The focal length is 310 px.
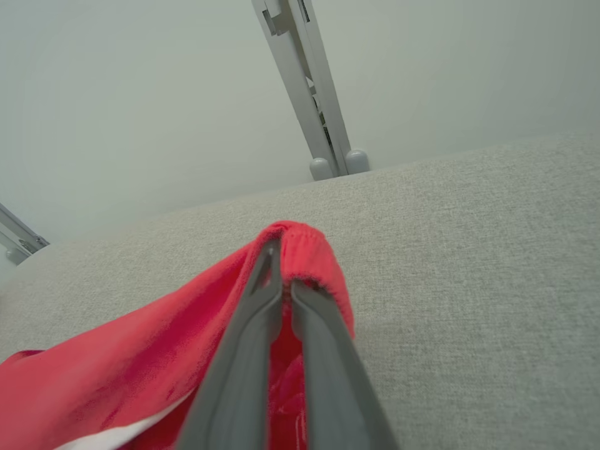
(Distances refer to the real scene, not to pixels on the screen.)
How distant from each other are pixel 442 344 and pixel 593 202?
13.1cm

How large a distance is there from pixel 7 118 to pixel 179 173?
0.407 metres

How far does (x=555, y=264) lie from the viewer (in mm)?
171

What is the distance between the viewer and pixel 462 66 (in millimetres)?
458

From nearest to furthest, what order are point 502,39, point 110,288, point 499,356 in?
point 499,356, point 110,288, point 502,39

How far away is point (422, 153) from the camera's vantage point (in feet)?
1.837

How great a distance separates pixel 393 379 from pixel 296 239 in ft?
0.335

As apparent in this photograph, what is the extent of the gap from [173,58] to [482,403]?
0.594m

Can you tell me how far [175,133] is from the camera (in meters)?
0.606

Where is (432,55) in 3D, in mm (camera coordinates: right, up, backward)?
(190, 245, -456)

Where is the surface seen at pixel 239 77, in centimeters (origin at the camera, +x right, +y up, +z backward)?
(-10.3, 25.2, -51.8)

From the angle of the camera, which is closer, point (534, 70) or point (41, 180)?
point (534, 70)

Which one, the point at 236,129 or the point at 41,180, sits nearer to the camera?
the point at 236,129

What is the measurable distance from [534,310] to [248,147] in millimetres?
538

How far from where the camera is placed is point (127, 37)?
48.9 centimetres

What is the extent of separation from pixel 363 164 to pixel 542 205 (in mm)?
406

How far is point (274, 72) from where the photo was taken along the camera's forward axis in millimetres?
508

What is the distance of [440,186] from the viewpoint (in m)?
0.250

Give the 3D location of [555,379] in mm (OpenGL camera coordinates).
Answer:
(108, -65, -135)

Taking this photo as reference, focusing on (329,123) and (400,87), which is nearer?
(400,87)

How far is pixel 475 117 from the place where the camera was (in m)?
0.503

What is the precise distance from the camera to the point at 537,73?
1.465ft

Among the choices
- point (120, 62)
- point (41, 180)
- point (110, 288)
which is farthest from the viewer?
point (41, 180)
